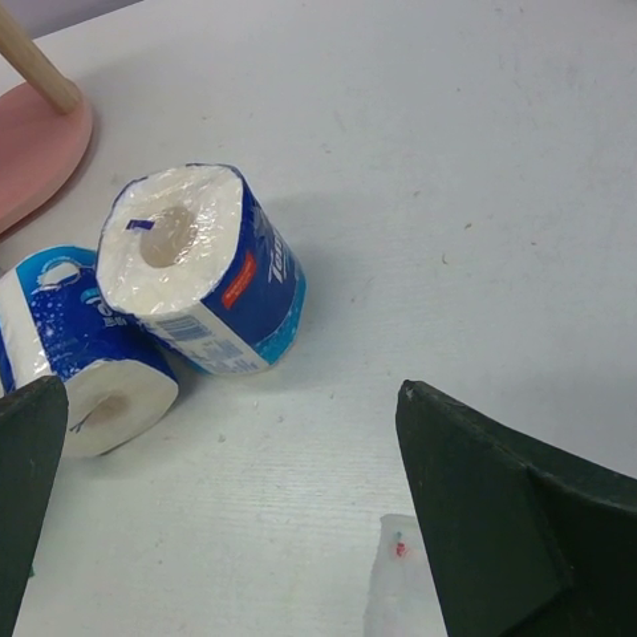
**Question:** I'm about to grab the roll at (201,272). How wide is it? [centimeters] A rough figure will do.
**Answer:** 10

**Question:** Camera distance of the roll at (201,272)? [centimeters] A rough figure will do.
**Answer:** 32

